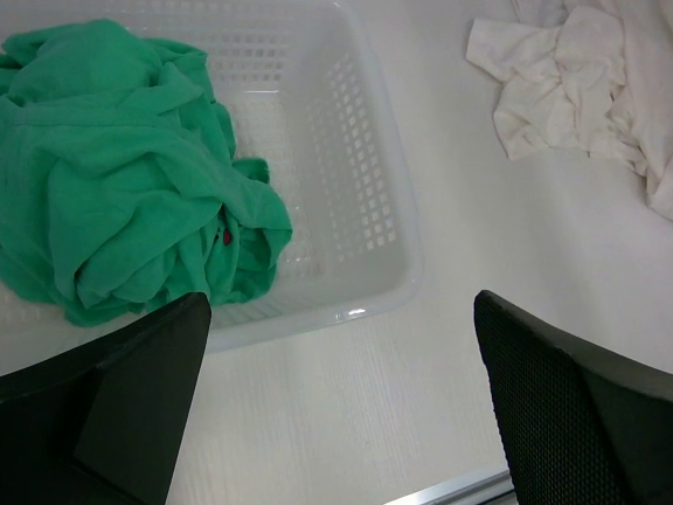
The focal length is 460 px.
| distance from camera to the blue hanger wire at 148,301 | no blue hanger wire visible |
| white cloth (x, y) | 556,74 |
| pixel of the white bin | 387,232 |
